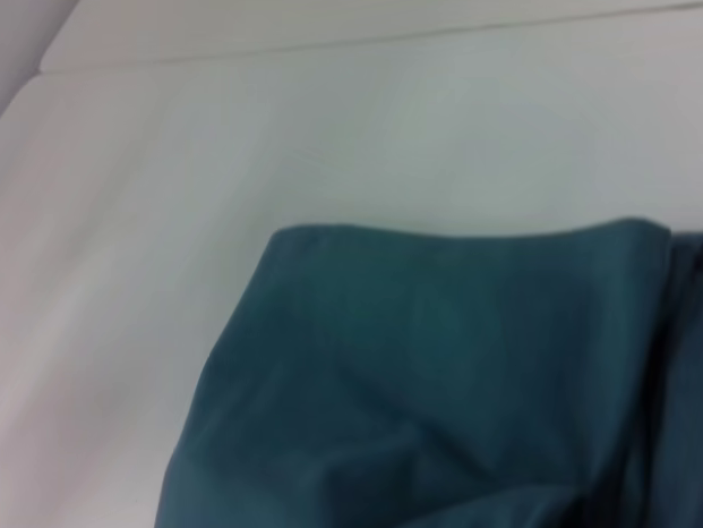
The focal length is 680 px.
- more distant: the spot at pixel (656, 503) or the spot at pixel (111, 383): spot at pixel (111, 383)
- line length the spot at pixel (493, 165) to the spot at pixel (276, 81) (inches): 8.7
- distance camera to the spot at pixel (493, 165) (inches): 14.3
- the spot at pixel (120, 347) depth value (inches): 18.0
